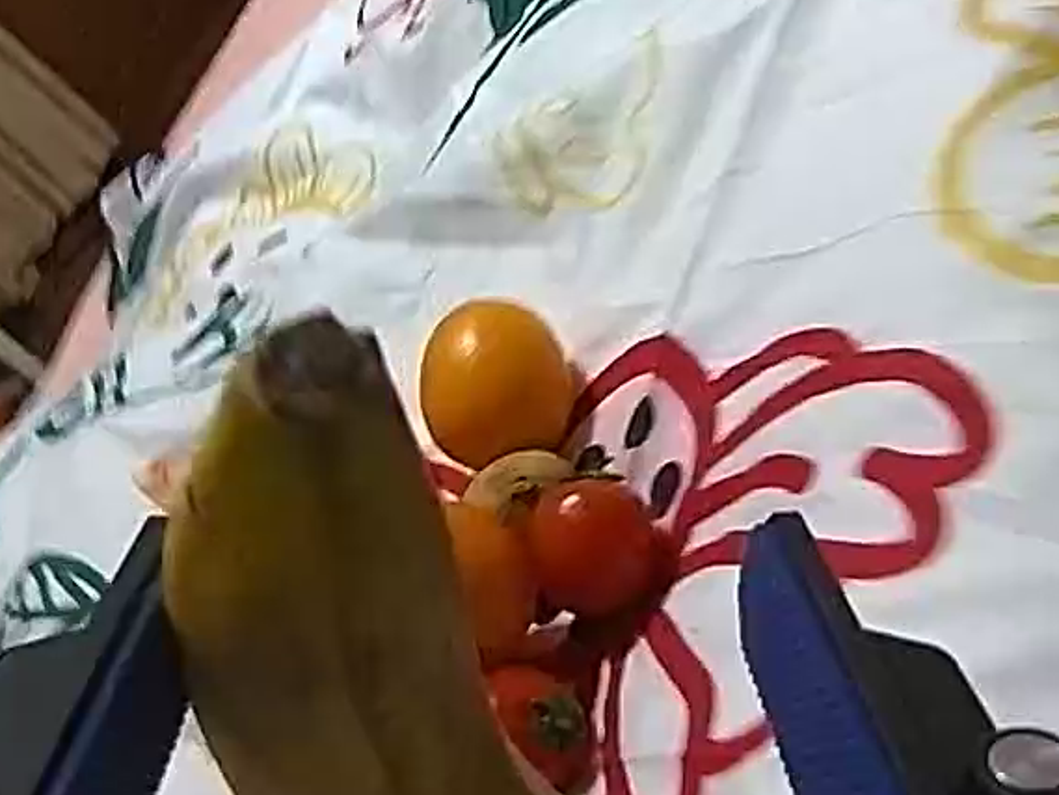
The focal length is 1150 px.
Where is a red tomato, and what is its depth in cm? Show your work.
Pixel: (598, 548)
Endpoints: (576, 477), (614, 613)
Apparent size = sqrt((614 - 576)^2 + (613 - 477)^2) = 141 px
True size: about 2.9 cm
Distance = focal length * true size / apparent size = 1150 * 2.9 / 141 = 23.7 cm
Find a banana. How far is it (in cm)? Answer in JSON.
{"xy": [319, 615], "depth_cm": 10.1}
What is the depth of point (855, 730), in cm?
8.3
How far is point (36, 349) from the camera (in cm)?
301.0
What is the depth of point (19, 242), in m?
3.349
